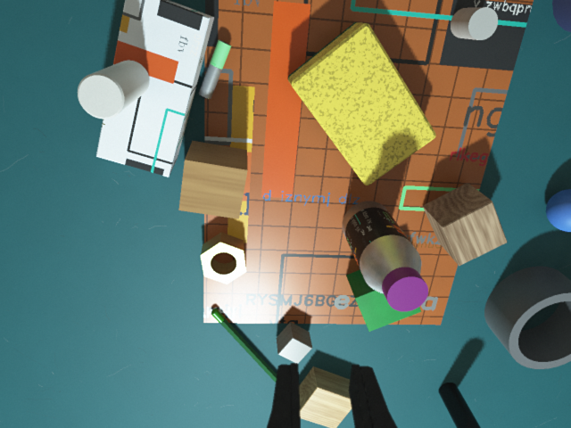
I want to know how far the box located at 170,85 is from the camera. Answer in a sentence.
The distance between the camera and the box located at 170,85 comes out to 11.7 inches.

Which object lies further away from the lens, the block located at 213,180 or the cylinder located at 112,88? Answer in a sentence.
Out of the block located at 213,180 and the cylinder located at 112,88, the one further from the camera is the block.

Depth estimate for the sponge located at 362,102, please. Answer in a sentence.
Along the camera's viewing axis, the sponge located at 362,102 is 13.0 inches out.

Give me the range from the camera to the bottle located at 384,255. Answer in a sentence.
The distance between the camera and the bottle located at 384,255 comes out to 12.8 inches.

